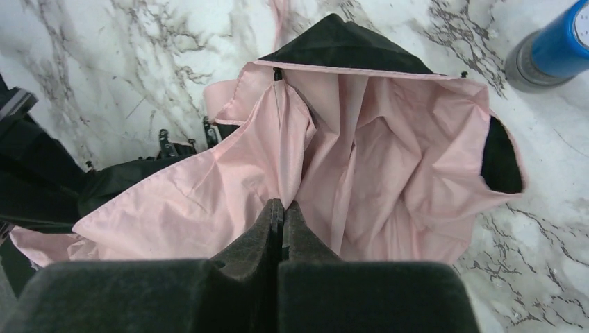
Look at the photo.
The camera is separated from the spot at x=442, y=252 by 17.7 cm.
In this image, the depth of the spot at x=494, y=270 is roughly 18.6 cm.
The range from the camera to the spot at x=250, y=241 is 9.1 cm.
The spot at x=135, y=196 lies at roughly 14.5 cm from the camera.
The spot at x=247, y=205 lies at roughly 14.7 cm from the camera.
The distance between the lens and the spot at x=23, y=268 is 33.1 cm.
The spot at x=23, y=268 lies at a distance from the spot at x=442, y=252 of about 42.3 cm.
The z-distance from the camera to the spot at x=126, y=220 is 14.3 cm.
